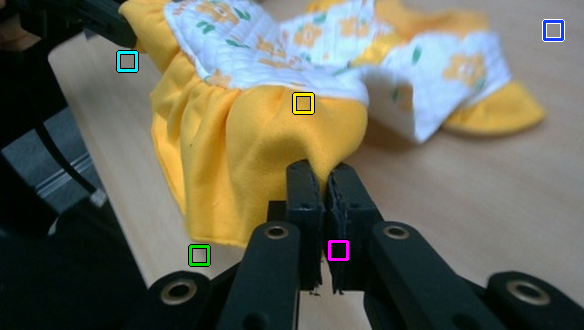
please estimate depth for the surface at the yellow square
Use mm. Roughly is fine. 110
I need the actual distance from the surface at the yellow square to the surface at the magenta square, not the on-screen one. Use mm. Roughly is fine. 55
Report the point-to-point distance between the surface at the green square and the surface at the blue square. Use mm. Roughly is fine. 316
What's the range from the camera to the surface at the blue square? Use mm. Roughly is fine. 236
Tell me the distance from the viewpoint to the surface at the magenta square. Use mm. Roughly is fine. 80
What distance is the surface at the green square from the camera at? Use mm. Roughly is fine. 189
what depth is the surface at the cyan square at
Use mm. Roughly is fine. 367
